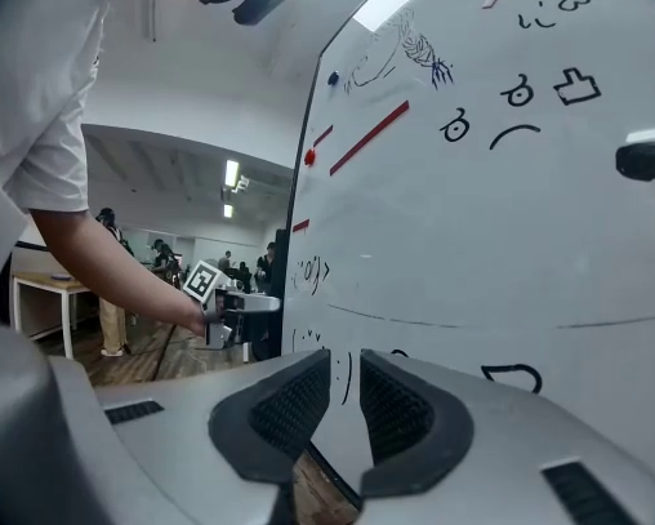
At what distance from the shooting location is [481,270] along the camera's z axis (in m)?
0.083

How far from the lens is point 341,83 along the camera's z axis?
0.259 m

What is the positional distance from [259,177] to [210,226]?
137.0 cm

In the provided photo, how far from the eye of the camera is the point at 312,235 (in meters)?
0.266

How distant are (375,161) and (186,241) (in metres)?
4.135

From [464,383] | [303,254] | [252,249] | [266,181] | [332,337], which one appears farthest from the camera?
[252,249]

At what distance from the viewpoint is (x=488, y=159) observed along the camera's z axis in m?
0.080

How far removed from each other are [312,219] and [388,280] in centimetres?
16.5

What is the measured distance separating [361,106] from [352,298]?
0.227 m

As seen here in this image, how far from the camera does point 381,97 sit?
167mm

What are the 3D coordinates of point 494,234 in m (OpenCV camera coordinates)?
(0.085, -0.014, 0.078)

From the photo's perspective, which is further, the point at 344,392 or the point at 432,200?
the point at 344,392

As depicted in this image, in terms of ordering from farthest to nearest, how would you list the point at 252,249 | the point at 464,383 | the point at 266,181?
the point at 252,249 → the point at 266,181 → the point at 464,383

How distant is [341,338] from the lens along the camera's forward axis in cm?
18.3

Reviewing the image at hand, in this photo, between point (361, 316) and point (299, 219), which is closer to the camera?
point (361, 316)

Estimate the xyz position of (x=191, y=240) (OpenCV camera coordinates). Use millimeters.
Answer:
(-2574, -392, 3312)

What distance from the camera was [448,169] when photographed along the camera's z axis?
0.103 meters

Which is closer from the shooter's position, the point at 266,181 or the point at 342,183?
the point at 342,183

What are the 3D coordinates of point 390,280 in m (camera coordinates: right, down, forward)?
(0.046, 0.014, 0.139)

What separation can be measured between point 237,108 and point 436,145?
228.5 cm

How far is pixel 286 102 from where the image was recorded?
1.791m

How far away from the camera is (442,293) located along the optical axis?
0.333 feet
